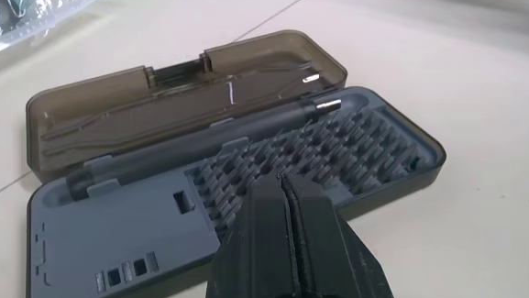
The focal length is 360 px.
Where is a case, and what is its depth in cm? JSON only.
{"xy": [147, 156], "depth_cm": 19.5}
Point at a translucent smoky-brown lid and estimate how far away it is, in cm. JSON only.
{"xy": [120, 112], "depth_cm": 24.8}
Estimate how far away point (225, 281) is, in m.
0.062
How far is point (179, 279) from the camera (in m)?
0.151
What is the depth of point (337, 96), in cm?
22.6
